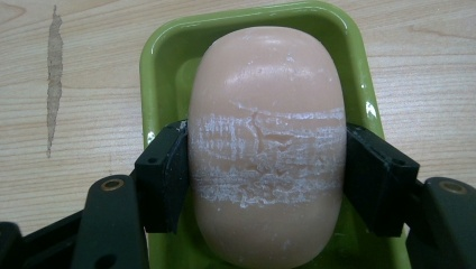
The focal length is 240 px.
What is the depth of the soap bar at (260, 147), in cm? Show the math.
Physical size ≈ 5.0 cm
Endpoints: (189, 147), (344, 147)
Size in pixels = 344 - 189 = 155 px
Distance = focal length × physical size / size in pixels = 240 × 5.0 / 155 = 7.7 cm
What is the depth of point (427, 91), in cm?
12.8
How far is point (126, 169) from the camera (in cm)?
13.0
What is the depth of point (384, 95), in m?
0.129
